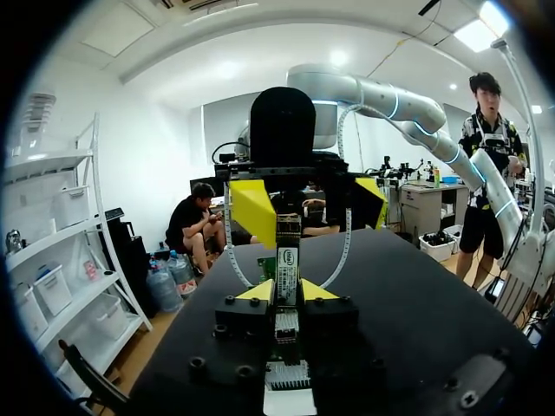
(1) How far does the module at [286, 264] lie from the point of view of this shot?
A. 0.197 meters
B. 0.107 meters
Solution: B
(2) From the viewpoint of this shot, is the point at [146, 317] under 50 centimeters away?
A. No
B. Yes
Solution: A
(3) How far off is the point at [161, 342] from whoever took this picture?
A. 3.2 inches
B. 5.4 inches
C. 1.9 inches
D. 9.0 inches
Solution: D
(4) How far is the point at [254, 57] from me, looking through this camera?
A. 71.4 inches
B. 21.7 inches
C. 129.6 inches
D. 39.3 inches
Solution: A
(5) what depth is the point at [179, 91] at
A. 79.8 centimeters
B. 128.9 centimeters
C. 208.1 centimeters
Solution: C
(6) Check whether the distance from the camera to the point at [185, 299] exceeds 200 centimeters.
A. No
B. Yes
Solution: A
